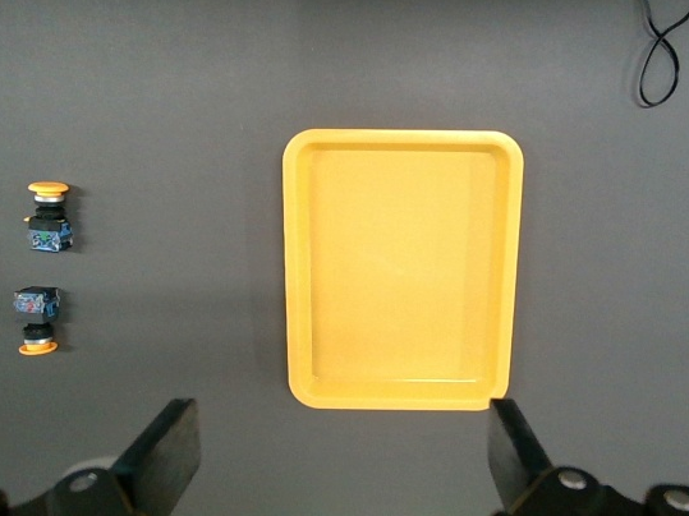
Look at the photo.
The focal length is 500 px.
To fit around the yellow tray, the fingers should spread 269 millimeters.
